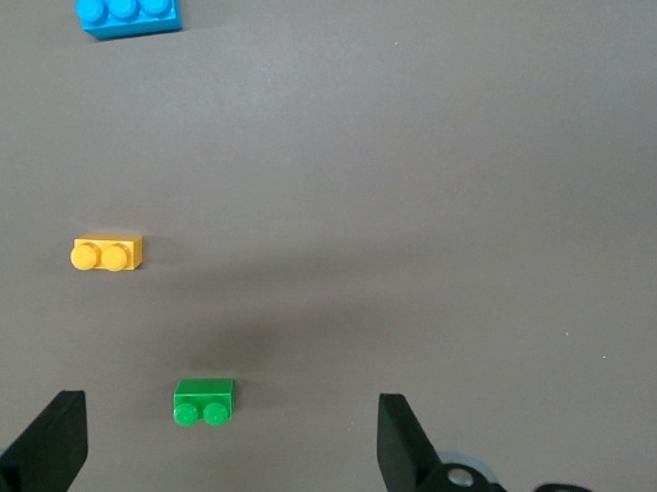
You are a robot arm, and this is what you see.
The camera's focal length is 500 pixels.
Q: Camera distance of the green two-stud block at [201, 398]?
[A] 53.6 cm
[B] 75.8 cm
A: [A] 53.6 cm
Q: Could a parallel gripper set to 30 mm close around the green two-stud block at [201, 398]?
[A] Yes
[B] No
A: [B] No
